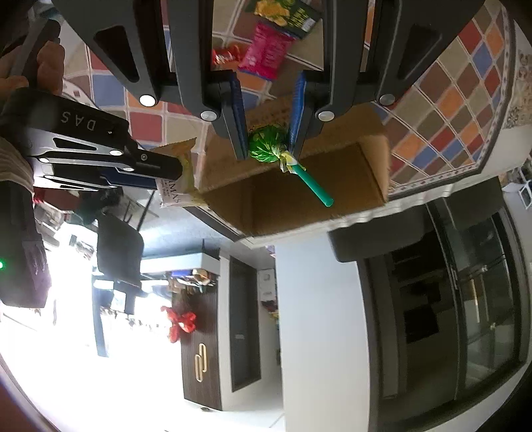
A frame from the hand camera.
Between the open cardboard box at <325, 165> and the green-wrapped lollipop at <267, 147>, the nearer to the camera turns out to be the green-wrapped lollipop.
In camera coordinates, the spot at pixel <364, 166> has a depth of 0.316 metres.
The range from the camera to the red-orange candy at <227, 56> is 0.209 metres.
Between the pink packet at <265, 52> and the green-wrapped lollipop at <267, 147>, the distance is 0.187 metres.
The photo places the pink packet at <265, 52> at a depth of 0.207 metres.
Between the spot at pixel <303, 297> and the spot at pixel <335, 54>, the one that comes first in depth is the spot at pixel <335, 54>.
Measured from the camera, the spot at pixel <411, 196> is 0.537 metres away.
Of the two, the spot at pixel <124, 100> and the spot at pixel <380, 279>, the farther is the spot at pixel <380, 279>.
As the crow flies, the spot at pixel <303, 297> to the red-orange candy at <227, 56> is 1.416 metres.
